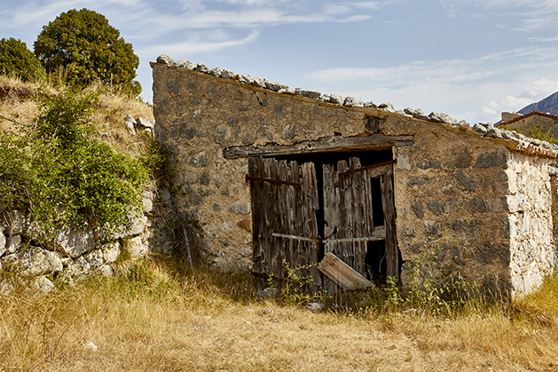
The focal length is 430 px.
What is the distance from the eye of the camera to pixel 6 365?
340cm

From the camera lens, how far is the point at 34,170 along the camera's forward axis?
4.54 m

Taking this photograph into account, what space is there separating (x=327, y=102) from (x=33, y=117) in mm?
5532

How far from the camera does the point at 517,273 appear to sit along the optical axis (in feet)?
16.1

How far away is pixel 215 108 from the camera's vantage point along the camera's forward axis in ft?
20.9

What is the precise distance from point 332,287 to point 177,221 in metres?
2.50

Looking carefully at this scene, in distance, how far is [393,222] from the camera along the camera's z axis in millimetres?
5525

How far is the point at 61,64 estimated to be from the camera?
1351 cm

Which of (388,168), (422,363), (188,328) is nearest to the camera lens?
(422,363)

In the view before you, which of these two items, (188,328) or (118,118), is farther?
(118,118)

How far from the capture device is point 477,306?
15.1 feet

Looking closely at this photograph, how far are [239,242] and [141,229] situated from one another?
1.35 m

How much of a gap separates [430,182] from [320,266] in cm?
186

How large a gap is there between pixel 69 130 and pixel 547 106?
286 feet

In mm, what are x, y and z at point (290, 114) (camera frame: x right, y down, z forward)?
(162, -975, 5898)

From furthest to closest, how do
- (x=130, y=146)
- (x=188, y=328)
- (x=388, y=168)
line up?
(x=130, y=146) > (x=388, y=168) > (x=188, y=328)

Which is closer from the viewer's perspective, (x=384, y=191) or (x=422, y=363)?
(x=422, y=363)

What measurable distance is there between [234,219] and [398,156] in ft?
8.21

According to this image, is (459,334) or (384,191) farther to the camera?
(384,191)

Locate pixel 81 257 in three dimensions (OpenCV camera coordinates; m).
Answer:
(-2.32, 0.84, 5.21)

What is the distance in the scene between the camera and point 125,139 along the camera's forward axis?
23.7ft

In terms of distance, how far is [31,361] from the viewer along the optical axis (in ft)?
11.5

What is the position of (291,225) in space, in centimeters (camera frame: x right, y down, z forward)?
(18, 55, 608)
